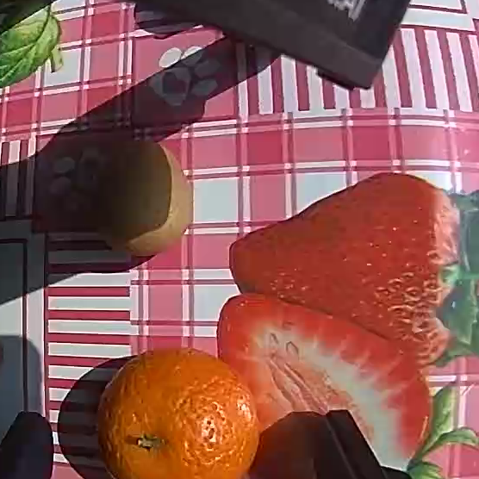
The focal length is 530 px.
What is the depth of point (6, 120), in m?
0.153
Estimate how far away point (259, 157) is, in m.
0.132
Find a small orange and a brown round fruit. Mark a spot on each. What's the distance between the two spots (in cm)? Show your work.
Small orange: at (177, 429), depth ≈ 10.6 cm
Brown round fruit: at (148, 209), depth ≈ 11.9 cm
Gap in the image plane ≈ 4.7 cm
Depth gap = 11.9 - 10.6 = 1.3 cm
Distance = √(gap in the image plane² + depth gap²) = √(4.7² + 1.3²) = 4.9 cm
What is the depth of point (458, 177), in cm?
11.8
